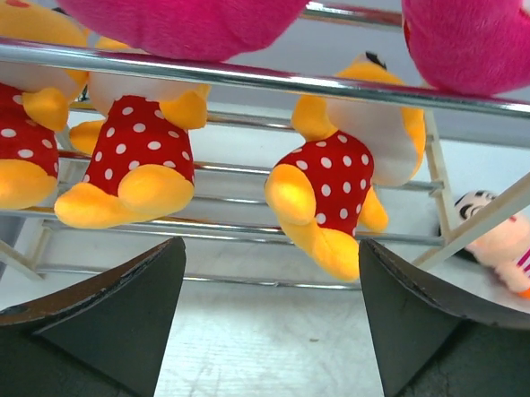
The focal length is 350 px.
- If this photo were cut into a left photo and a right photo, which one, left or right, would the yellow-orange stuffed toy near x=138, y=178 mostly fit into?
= left
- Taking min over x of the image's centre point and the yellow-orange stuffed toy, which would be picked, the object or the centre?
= the object
